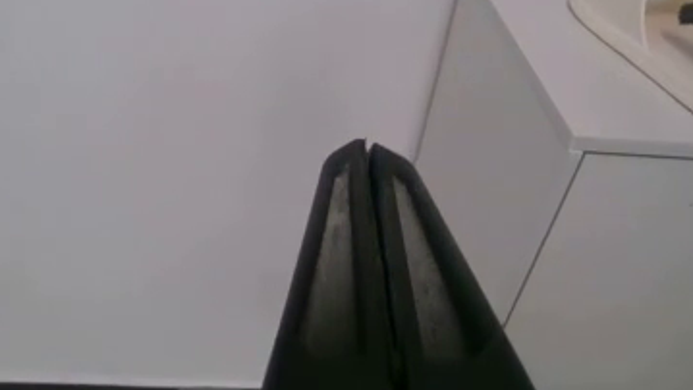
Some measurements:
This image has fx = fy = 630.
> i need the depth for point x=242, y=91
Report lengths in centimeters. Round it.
72cm.
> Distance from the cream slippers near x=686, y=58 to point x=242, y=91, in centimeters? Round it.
45cm.
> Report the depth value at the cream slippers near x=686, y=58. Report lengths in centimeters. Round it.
48cm.
